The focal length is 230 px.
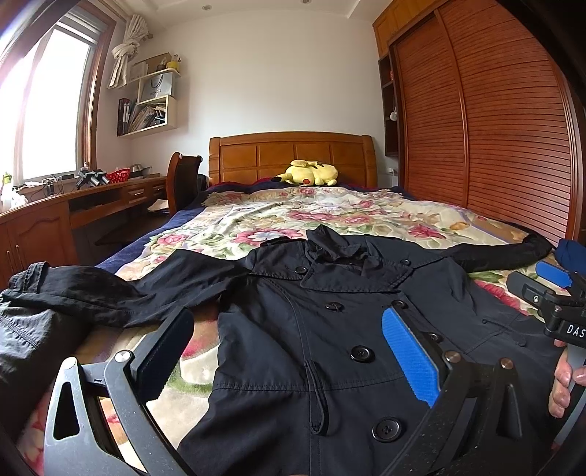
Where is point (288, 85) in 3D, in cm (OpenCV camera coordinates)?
(1.0, -139.3, 160.3)

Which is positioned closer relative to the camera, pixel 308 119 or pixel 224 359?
pixel 224 359

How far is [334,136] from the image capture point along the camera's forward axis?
1722 millimetres

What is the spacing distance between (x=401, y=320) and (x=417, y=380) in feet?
0.099

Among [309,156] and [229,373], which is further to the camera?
[309,156]

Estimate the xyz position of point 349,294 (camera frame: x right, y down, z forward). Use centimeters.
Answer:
(9.1, 6.9, 31.9)

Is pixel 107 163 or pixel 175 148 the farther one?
pixel 175 148

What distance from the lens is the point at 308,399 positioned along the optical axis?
16.3 centimetres

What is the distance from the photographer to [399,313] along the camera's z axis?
9.5cm

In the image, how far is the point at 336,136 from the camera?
172.4 cm

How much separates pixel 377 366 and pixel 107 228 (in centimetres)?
149.5

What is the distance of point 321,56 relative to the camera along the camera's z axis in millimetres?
1504

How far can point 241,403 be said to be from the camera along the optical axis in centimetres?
15.4

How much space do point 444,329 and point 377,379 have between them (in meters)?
0.117

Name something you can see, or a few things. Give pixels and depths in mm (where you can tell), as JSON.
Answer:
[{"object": "blue cloth", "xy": [571, 253]}, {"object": "wooden desk", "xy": [92, 198]}, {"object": "slatted wardrobe", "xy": [494, 128]}, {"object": "floral bedspread", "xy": [293, 216]}, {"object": "yellow plush toy", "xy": [311, 173], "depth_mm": 1557}, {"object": "wooden headboard", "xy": [293, 156], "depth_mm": 1719}]

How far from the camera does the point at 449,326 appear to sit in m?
0.220

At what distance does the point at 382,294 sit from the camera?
0.315 metres

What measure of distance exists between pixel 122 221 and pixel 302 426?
158.8cm
